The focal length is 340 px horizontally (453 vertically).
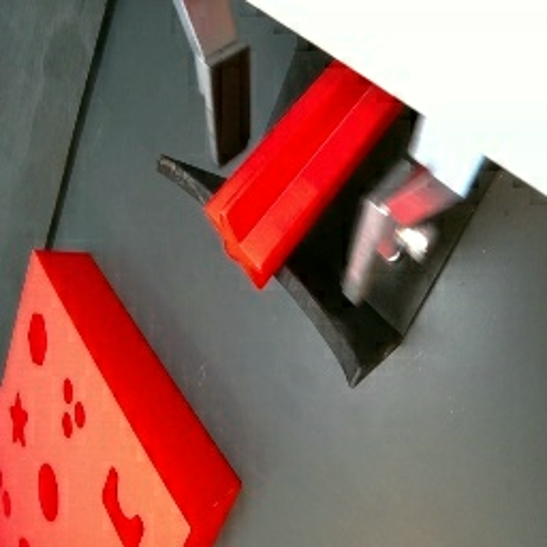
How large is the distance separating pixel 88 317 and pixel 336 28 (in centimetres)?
25.4

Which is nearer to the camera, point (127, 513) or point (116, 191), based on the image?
point (127, 513)

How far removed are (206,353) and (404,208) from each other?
18.2 centimetres

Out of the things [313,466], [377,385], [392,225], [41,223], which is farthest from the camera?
[41,223]

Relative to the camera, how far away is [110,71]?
311 mm

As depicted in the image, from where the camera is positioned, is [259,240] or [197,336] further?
[197,336]

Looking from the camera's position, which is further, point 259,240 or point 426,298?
point 426,298

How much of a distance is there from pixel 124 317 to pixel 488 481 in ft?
0.883

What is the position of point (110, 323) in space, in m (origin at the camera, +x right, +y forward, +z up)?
(-0.130, 0.276, -0.030)

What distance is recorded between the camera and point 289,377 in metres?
0.210

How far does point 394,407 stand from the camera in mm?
176

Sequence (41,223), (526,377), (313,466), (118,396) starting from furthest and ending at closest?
(41,223)
(118,396)
(313,466)
(526,377)

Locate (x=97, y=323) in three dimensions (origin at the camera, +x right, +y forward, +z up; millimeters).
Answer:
(-137, 268, -29)

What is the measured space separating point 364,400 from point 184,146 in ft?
0.617

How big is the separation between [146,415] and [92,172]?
0.653 feet

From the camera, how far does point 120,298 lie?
0.995ft

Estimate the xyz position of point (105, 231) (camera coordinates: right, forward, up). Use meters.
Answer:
(-0.153, 0.316, 0.031)

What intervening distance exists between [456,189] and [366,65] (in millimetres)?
35

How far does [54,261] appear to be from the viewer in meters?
0.294

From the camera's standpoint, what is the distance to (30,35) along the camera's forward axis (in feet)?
0.981

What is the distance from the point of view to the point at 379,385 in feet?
0.591

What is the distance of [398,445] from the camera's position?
175 mm

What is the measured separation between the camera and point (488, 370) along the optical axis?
15.3 cm
